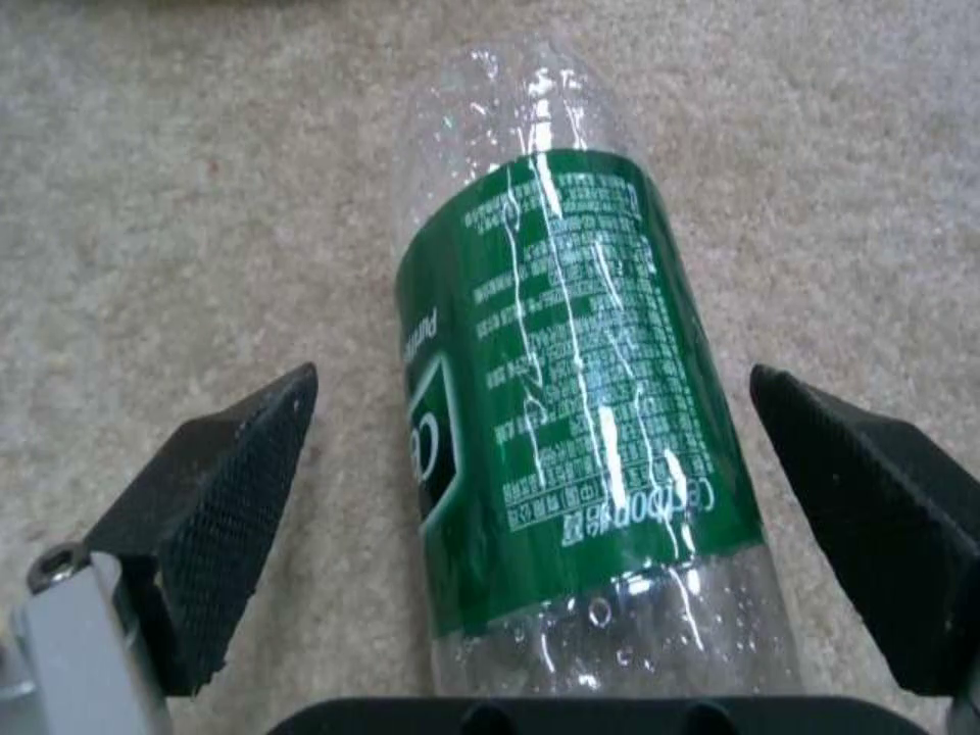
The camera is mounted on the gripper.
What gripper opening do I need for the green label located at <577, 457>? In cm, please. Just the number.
6.6
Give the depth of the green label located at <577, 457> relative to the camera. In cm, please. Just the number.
9.2
